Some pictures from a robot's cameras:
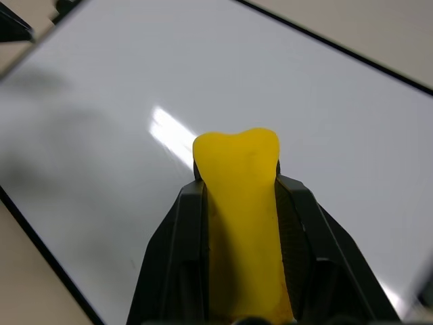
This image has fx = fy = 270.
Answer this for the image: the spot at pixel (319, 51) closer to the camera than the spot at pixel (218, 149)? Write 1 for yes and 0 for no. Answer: 0
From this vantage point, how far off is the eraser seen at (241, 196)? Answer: 9.3 centimetres
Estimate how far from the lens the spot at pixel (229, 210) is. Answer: 9.1 centimetres
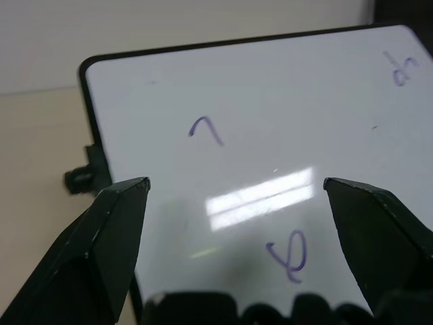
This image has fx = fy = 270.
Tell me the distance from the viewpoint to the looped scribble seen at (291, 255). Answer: 14.3 centimetres
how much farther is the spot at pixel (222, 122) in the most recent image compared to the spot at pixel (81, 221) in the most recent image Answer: 10.1 centimetres
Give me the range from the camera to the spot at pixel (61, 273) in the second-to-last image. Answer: 13.2 centimetres
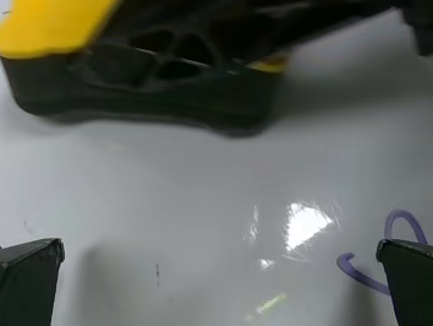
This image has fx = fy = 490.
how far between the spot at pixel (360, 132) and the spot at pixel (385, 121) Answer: 0.7 centimetres
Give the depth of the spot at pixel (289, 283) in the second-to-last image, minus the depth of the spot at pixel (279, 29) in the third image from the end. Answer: -4.0 centimetres
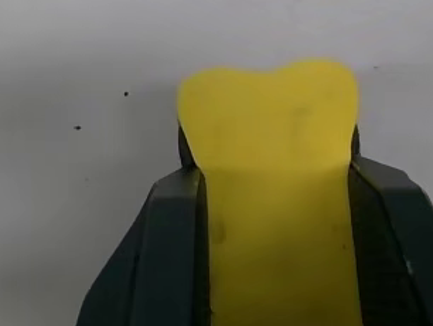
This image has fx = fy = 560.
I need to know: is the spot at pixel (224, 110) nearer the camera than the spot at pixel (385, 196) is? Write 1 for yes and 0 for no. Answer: 0
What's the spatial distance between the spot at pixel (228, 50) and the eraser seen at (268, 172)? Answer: 5.7 centimetres
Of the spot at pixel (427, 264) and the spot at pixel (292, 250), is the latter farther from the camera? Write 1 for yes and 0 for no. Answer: 1
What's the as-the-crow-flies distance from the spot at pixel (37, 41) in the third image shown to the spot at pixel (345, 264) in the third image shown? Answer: 8.9 centimetres
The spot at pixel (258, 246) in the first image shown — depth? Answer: 8.6 centimetres
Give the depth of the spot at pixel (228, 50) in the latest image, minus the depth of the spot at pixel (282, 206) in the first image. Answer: 5.6 centimetres
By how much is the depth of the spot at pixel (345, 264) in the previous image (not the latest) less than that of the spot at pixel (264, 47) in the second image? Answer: 7.9 centimetres
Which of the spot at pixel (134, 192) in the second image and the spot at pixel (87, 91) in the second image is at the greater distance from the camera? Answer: the spot at pixel (87, 91) in the second image
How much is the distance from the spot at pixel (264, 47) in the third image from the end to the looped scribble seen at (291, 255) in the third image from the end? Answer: 14.5 centimetres
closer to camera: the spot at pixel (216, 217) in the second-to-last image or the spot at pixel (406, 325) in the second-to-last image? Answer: the spot at pixel (406, 325) in the second-to-last image
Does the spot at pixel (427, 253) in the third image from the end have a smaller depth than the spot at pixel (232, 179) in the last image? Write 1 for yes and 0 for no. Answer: 1
